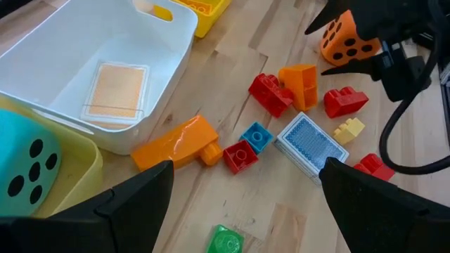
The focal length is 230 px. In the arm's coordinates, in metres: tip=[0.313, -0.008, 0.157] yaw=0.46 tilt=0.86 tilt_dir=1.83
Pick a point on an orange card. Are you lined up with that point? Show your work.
Orange card: pixel (116, 87)
Where the gripper would land, going straight down: (201, 215)
Offset right in the picture: about -0.117 m
Offset up in the picture: about 0.143 m
Picture right, in the arm's axes = (cos(yaw), sin(yaw)) = (cos(0.46), sin(0.46)) = (0.896, 0.444)
Picture up, in the arm's axes = (-sin(yaw), cos(yaw)) = (-0.444, 0.896)
Move = offset right * picture right + offset up * picture up = -0.117 * (0.896, 0.444) + 0.143 * (-0.444, 0.896) = (-0.168, 0.076) m
Goal = tip + move = (0.313, -0.008) + (-0.168, 0.076) = (0.145, 0.068) m
Distance to move = sqrt((-0.168)^2 + 0.076^2) = 0.184 m
Lined up (within 0.02 m)? 0.184 >= 0.02, so no
